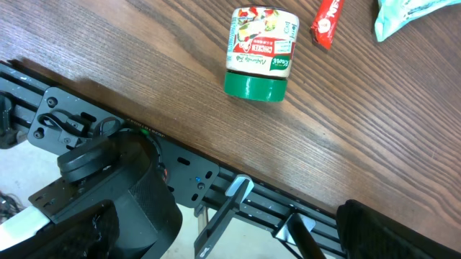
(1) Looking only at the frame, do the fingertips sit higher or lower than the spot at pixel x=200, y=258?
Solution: Higher.
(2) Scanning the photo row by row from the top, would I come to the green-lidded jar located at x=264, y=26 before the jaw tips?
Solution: Yes.
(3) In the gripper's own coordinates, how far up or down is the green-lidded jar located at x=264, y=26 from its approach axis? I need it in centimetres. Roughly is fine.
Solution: 6 centimeters up.
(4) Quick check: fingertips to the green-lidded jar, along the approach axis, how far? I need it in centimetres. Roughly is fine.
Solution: 16 centimeters.
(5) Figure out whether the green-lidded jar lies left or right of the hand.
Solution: Right.
